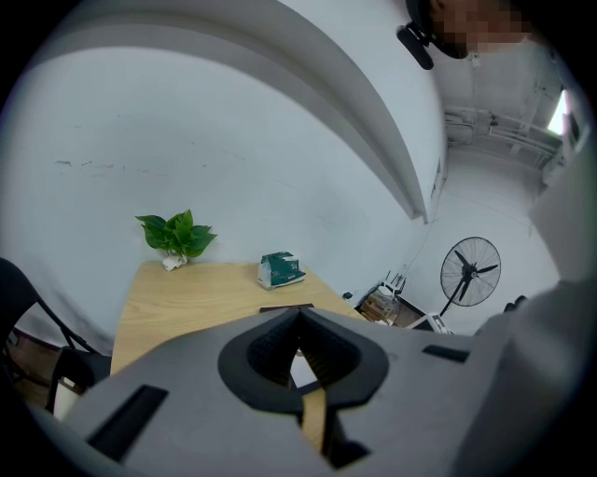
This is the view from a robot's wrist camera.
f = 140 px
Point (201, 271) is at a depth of 37.3 cm.
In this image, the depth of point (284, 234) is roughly 56.4 cm.
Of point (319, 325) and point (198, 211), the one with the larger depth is point (198, 211).
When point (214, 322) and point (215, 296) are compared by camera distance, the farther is point (215, 296).
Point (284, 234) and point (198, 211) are 31.8 cm apart.
